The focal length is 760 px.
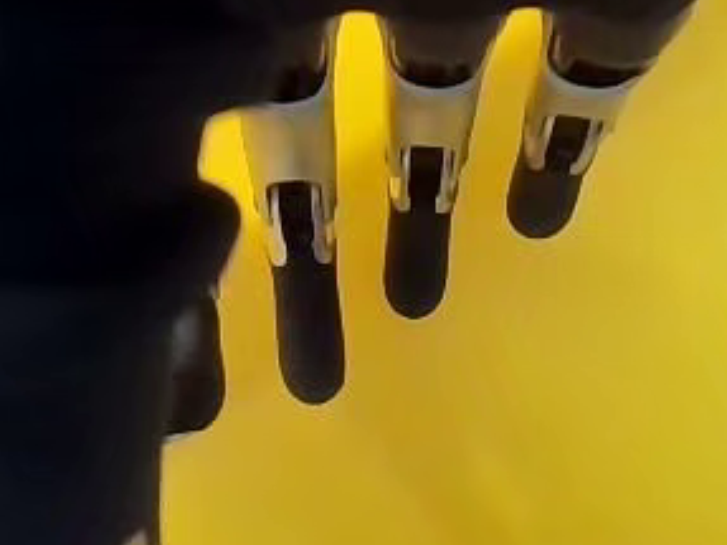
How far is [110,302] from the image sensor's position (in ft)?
0.17

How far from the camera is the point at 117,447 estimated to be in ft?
0.19

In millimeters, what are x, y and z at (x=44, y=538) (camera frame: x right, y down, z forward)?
(-24, 20, 55)

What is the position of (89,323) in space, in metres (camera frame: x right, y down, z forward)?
(-0.019, 0.003, 0.052)

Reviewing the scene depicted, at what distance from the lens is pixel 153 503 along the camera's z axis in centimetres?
6.5

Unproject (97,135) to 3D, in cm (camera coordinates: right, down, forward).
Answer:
(-1.7, -0.9, 5.2)

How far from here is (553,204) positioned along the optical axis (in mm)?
149

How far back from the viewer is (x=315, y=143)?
0.429ft

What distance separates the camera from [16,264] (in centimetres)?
4.9

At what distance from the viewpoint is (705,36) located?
7.41 inches

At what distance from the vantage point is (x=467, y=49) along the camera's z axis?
0.11 meters

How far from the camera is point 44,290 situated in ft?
0.16
